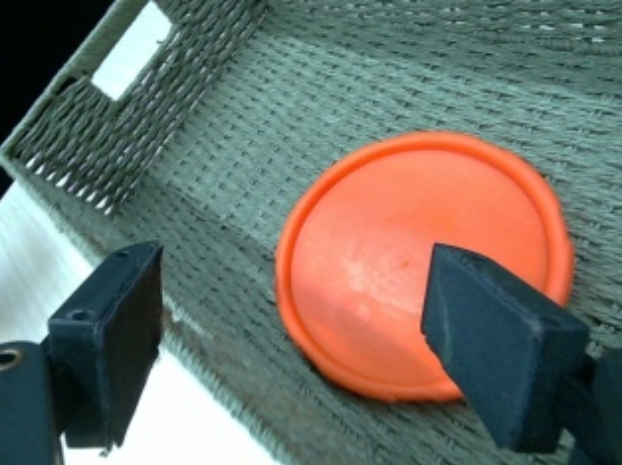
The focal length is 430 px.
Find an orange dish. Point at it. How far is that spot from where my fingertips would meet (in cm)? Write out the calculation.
Where the fingertips would meet: pixel (284, 262), depth ≈ 11.2 cm
Orange dish: pixel (414, 258), depth ≈ 22.9 cm
Ahead = object depth − fingertip depth = 22.9 − 11.2 = 11.7 cm
Right of the fingertips ≈ 7.9 cm
Down from the fingertips ≈ 0.5 cm
Distance = √(ahead² + right² + down²) = √(11.7² + 7.9² + 0.5²) = 14.1 cm
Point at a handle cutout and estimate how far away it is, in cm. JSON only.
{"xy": [129, 50], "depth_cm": 52.8}
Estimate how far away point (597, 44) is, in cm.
23.7
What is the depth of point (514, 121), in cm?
24.7
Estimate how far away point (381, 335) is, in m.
0.221
